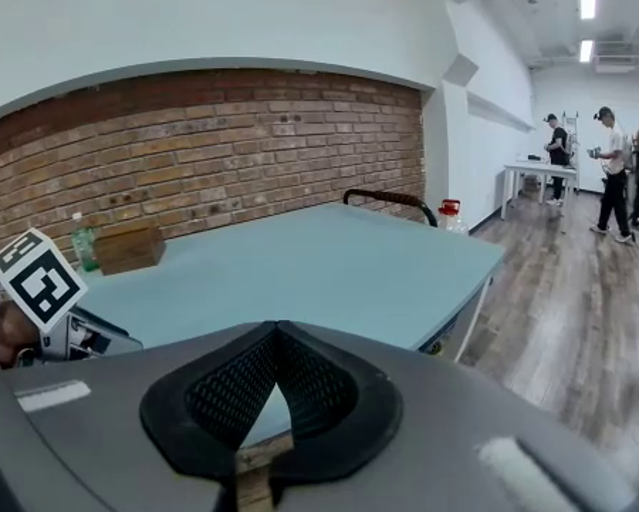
How far back from point (298, 265) is point (323, 199) along the optical axis?
~55.3 centimeters
Is the camera more than 90 centimeters away from point (398, 253)? (yes/no)
no
please estimate depth for point (104, 232)
~58.4 centimeters
Between point (332, 320) and point (144, 214), which is further from where the shot was taken?
point (144, 214)
How distant is point (195, 113) from point (332, 320)?
~86.6 centimeters
Would point (195, 113) be more than 100 centimeters from the camera in this shot? (yes/no)
no
